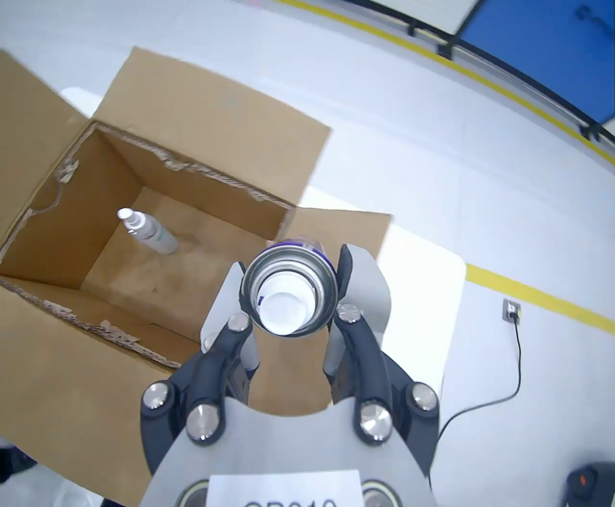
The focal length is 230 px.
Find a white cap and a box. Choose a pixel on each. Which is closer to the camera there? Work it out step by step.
White cap: pixel (287, 298), depth: about 8.4 cm
Box: pixel (101, 317), depth: about 29.6 cm
Comparison: 8.4 < 29.6
Closer to the camera: white cap
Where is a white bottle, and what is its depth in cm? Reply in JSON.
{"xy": [141, 226], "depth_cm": 30.5}
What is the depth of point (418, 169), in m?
1.327
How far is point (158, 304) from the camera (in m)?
0.385
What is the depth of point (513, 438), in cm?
100.7
